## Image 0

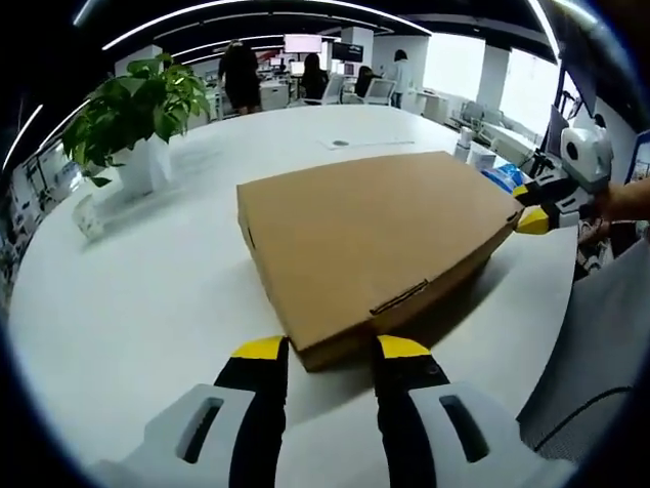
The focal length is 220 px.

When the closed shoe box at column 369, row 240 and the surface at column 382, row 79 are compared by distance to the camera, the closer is the closed shoe box at column 369, row 240.
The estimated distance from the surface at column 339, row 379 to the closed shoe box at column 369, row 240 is 5 in.
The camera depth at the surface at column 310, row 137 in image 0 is 22 in.
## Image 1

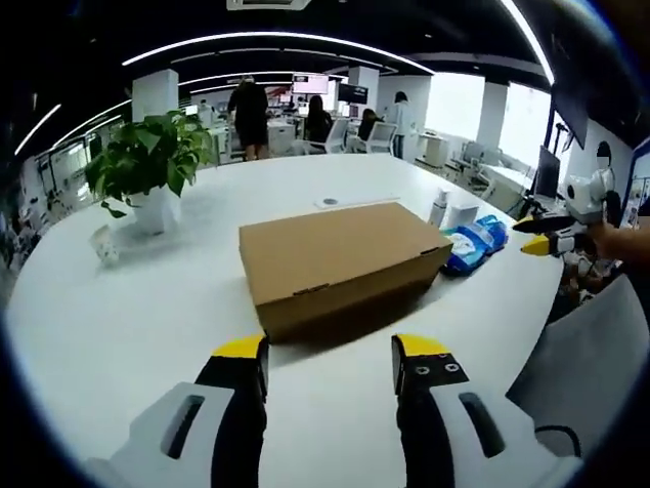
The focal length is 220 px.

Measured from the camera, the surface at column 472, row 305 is 12 in away.
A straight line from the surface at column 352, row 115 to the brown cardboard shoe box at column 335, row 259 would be 161 in long.
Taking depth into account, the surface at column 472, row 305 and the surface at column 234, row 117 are 117 in apart.
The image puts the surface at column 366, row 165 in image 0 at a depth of 8 in.
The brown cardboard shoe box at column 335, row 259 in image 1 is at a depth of 10 in.
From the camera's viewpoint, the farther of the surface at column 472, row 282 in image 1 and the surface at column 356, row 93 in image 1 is the surface at column 356, row 93 in image 1.
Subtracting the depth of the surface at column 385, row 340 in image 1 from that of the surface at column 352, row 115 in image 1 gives 128 in.
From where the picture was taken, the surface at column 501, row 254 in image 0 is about 10 in away.
